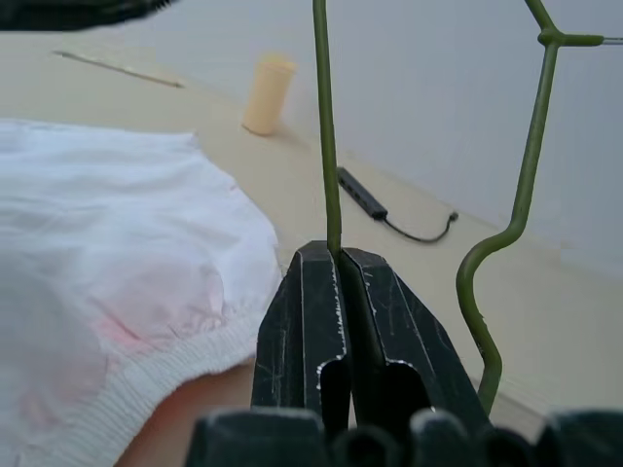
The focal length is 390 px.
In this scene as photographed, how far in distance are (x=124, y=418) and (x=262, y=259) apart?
0.166 m

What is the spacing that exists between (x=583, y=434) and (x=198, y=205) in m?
0.363

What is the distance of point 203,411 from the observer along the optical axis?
0.206m

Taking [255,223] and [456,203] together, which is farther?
[456,203]

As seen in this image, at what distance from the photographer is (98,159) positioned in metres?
0.381

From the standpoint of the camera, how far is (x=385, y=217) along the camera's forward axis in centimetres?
51.7

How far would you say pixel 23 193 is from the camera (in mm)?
295

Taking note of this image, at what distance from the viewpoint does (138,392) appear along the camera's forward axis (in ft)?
0.656

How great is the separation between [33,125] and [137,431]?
0.374 meters

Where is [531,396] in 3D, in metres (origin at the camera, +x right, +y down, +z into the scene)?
(0.198, 0.144, 0.335)

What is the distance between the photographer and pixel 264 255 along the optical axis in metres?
0.336

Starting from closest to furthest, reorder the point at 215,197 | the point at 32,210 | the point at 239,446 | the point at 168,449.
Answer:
the point at 239,446 → the point at 168,449 → the point at 32,210 → the point at 215,197

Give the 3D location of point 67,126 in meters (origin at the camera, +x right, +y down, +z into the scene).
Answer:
(-0.270, -0.120, 0.432)

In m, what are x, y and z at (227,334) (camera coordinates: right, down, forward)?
(-0.051, 0.066, 0.252)

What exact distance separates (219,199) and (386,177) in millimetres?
341

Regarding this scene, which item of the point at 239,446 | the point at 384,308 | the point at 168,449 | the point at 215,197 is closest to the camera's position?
the point at 239,446

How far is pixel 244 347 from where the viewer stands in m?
0.247

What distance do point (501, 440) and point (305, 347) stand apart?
0.028 metres

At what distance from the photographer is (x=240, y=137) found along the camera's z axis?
23.28 inches

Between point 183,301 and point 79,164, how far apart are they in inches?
7.70

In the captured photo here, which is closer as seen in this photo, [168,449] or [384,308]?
[384,308]

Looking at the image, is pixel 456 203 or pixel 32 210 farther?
pixel 456 203

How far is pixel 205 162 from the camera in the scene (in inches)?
17.67
